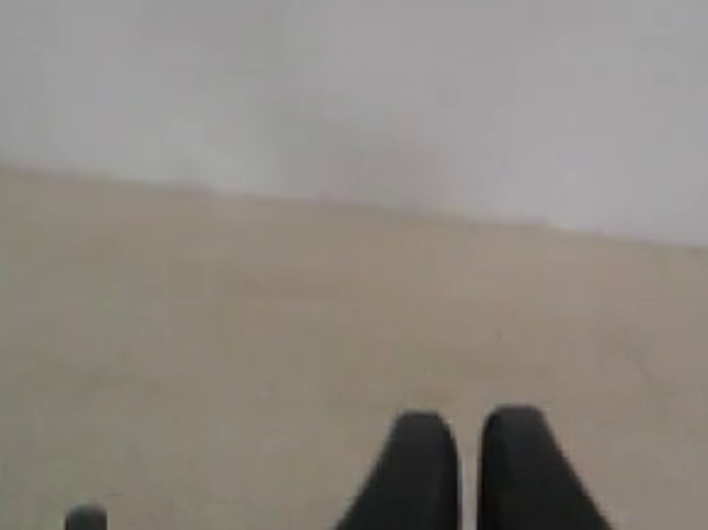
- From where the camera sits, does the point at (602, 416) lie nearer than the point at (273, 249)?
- yes
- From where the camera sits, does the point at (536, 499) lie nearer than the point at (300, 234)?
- yes
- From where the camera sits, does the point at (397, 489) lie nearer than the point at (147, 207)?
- yes
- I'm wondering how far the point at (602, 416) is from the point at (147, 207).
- Straight line: 355 mm.
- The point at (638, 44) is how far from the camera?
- It's about 629 mm away.
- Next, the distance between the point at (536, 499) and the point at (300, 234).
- About 662 mm.
